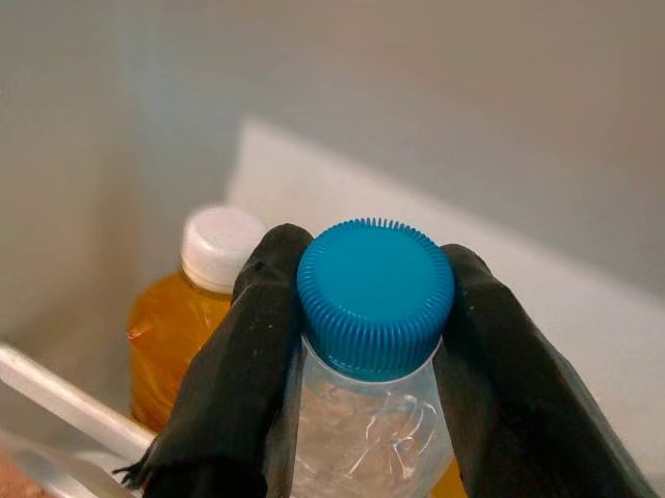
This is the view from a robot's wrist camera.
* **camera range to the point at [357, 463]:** 11.6 cm
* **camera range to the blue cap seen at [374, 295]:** 7.4 cm
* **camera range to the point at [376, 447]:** 11.5 cm
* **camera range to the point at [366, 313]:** 7.2 cm
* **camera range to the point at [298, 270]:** 7.9 cm
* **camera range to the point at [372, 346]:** 7.2 cm
